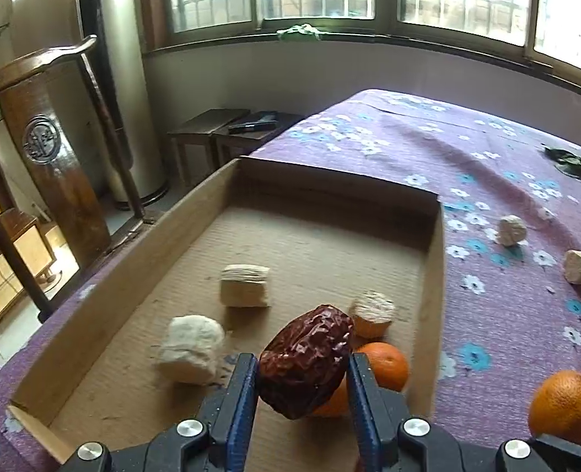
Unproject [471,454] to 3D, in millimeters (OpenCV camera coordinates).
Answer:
(44, 52, 62)

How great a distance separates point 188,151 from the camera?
1600 millimetres

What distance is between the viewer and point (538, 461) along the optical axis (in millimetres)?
50

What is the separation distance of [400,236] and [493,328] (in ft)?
0.384

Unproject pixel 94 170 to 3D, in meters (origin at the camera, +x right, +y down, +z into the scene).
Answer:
(-1.179, -0.426, 1.779)

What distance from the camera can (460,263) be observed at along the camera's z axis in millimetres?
268

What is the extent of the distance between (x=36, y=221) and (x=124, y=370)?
1.525 meters

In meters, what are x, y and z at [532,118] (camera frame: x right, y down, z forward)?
(0.941, -0.497, 1.032)

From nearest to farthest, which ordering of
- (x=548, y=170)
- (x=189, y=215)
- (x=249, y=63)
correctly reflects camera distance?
(x=189, y=215), (x=548, y=170), (x=249, y=63)

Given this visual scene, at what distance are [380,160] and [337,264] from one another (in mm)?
224

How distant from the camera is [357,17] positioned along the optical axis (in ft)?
4.261

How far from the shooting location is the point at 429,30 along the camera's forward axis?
1.169m

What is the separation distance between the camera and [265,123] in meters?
1.385

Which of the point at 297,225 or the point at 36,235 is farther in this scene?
the point at 36,235

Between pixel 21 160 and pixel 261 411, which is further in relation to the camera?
pixel 21 160

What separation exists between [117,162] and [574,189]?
3.112ft

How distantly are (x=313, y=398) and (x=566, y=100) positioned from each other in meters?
1.462

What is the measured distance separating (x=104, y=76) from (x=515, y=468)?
191.9 centimetres

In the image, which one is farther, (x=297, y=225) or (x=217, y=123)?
(x=217, y=123)

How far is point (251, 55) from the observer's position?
145.8 centimetres

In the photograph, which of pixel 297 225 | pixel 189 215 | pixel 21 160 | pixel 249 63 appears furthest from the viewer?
pixel 249 63

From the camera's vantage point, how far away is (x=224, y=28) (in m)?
1.545

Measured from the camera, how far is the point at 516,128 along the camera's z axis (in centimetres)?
57.8
